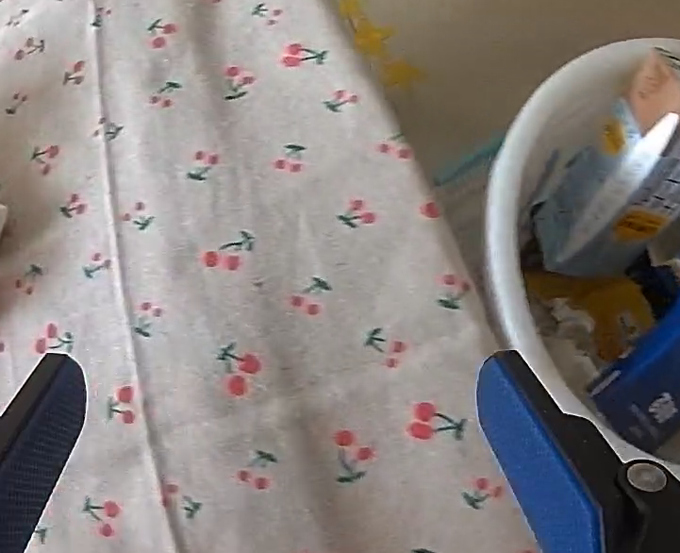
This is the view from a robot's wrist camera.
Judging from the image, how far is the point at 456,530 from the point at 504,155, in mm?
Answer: approx. 133 millimetres
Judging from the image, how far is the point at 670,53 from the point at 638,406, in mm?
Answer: approx. 143 millimetres
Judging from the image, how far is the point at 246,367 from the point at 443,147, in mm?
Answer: approx. 409 millimetres
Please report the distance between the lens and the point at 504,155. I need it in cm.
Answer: approx. 20.8 centimetres
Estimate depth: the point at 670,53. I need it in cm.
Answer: approx. 20.4 centimetres
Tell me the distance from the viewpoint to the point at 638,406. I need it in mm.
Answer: approx. 201 millimetres
